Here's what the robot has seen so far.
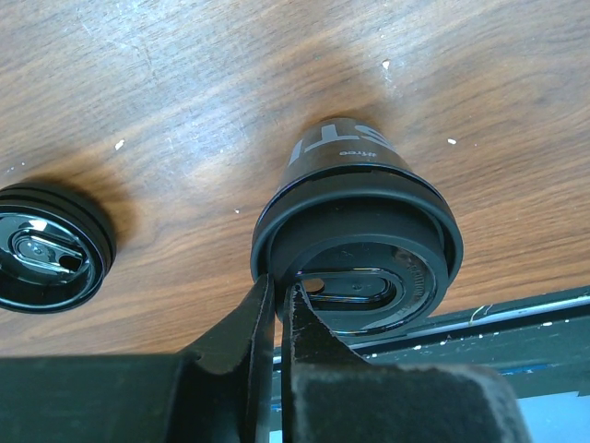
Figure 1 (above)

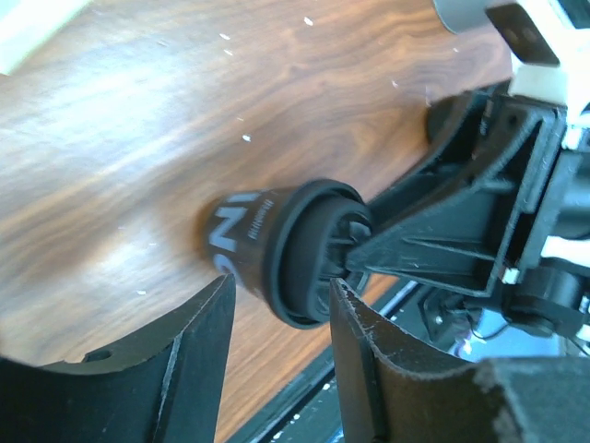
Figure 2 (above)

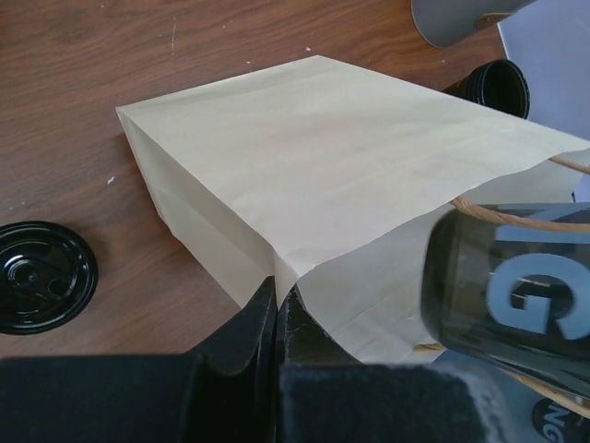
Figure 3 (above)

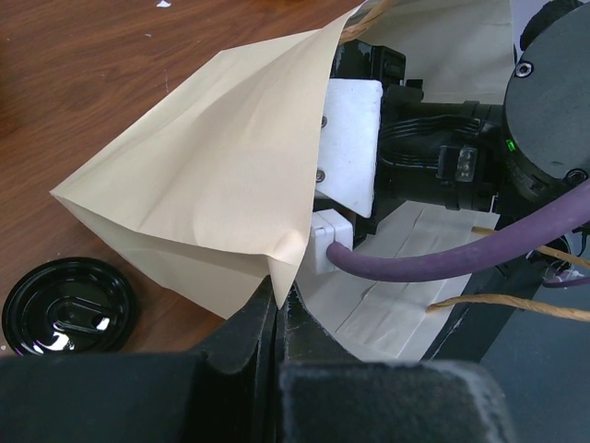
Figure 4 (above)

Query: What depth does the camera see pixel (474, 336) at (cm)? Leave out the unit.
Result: 43.3
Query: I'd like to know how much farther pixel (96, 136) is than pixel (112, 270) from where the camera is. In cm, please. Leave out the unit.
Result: 6.6
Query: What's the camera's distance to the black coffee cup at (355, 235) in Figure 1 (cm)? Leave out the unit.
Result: 11.9
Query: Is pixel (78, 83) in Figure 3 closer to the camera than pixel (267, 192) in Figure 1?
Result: No
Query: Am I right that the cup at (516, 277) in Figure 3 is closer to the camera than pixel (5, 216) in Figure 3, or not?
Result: Yes
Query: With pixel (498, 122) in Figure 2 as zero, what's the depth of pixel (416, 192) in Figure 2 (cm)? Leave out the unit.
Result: 5.6
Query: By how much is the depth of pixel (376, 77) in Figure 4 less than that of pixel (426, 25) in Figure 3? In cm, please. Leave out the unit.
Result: 30.8
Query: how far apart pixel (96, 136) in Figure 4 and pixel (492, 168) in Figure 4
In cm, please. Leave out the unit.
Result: 37.1
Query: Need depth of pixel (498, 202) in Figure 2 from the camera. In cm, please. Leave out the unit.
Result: 18.6
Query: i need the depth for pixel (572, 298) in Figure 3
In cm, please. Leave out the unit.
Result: 11.3
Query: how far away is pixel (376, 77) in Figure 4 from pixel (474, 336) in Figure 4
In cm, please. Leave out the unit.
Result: 36.2
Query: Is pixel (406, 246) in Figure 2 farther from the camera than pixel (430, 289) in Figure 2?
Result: No
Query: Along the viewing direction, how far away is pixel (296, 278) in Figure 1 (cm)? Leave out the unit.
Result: 13.4
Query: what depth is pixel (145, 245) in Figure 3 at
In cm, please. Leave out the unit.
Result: 36.1
